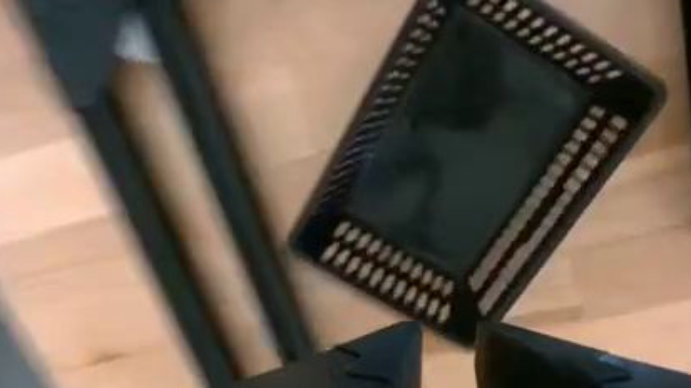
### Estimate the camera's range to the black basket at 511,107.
290mm.

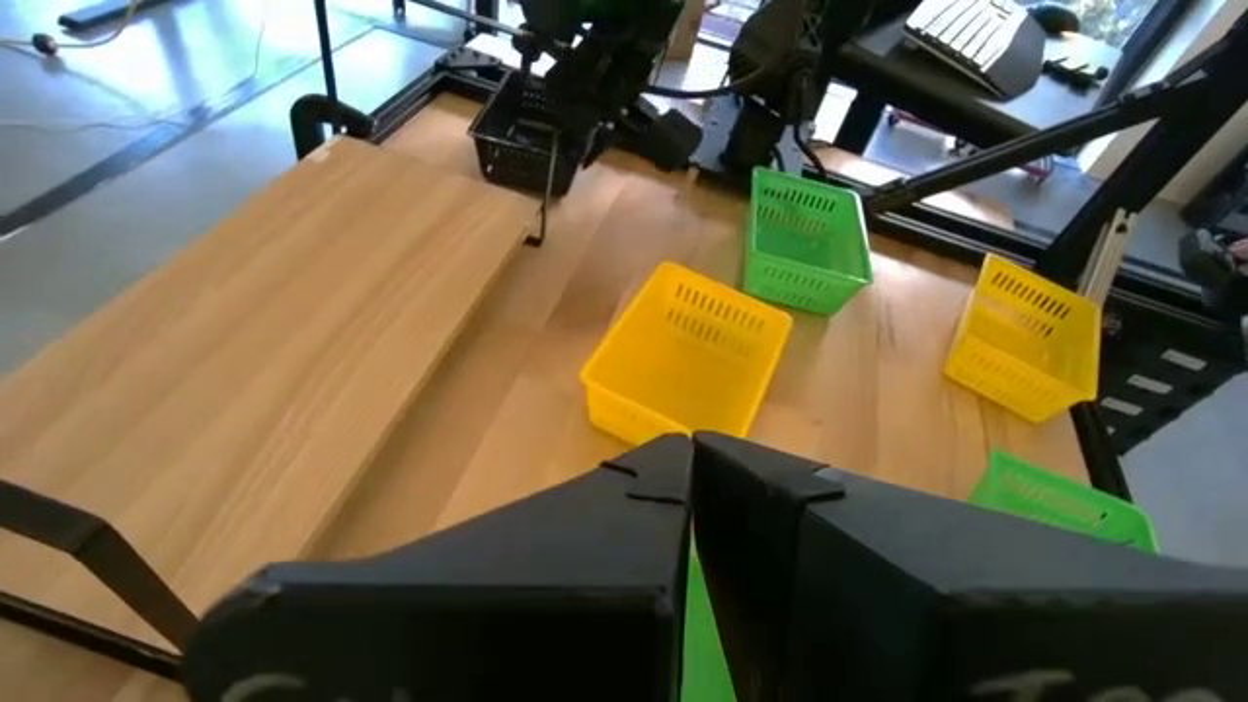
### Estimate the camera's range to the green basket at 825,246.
690mm.

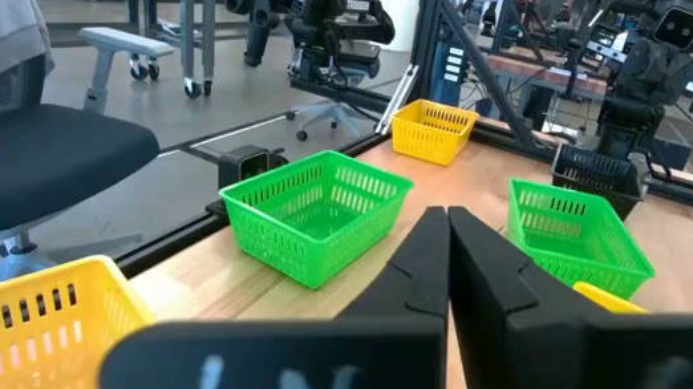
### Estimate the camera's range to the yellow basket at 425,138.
671mm.

